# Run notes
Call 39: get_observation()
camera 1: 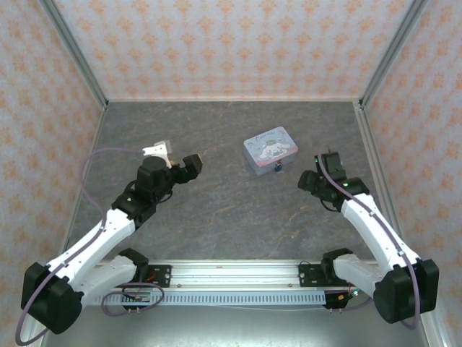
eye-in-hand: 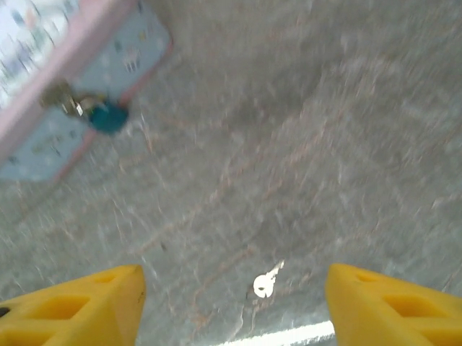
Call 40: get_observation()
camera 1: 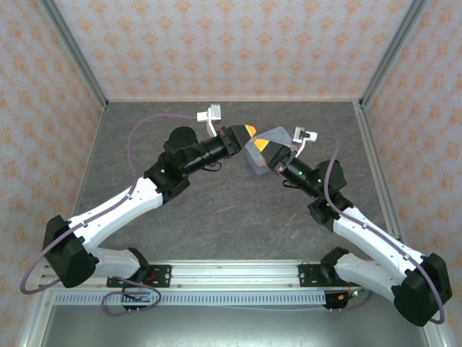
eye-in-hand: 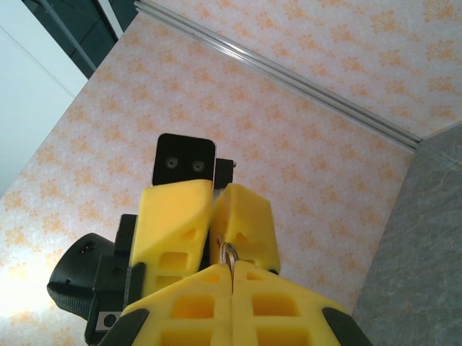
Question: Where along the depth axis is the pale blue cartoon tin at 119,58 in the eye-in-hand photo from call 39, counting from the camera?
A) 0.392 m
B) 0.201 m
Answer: B)

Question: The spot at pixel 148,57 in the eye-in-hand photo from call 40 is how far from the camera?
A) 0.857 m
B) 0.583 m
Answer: A)

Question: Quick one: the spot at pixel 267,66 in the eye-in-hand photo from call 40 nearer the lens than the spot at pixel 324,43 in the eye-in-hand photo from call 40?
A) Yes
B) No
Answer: B)

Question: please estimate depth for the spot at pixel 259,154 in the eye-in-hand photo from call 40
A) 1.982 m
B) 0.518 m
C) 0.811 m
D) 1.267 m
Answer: C)

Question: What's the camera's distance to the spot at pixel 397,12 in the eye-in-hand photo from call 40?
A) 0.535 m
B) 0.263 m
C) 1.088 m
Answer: A)

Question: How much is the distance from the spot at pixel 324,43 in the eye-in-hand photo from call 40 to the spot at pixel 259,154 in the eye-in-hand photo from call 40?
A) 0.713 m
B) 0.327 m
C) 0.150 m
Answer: B)

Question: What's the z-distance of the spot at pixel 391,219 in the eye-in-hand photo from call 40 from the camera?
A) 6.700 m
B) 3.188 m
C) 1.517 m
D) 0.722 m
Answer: D)

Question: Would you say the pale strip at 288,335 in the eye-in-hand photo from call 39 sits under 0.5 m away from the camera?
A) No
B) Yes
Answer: B)

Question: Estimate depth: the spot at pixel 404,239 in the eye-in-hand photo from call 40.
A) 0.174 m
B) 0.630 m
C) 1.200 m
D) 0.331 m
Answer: B)

